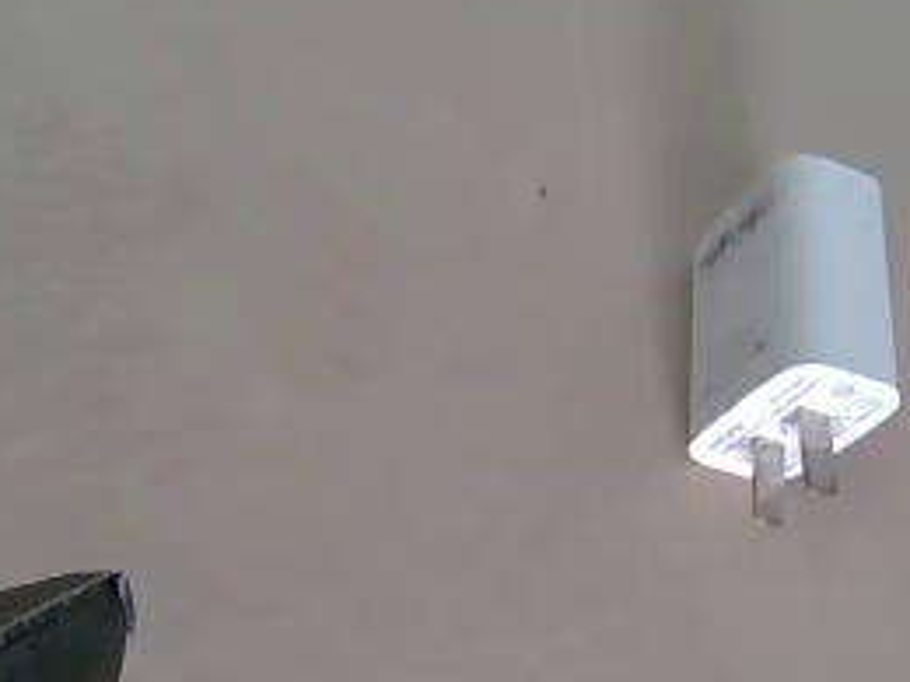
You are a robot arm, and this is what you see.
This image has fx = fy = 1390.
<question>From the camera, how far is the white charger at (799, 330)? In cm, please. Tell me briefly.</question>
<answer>Relative to the camera, the white charger at (799, 330) sits at a depth of 23.8 cm.</answer>
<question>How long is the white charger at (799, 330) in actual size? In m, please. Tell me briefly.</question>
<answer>The overall length of the white charger at (799, 330) works out to 0.063 m.</answer>
